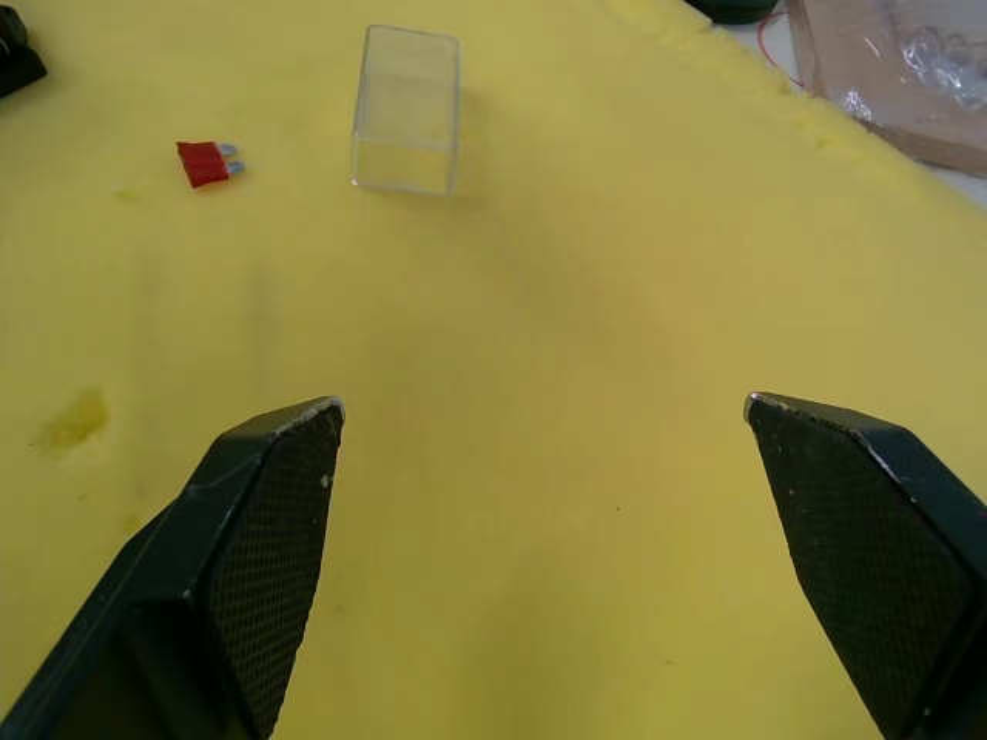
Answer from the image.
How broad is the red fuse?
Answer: 2.0 cm.
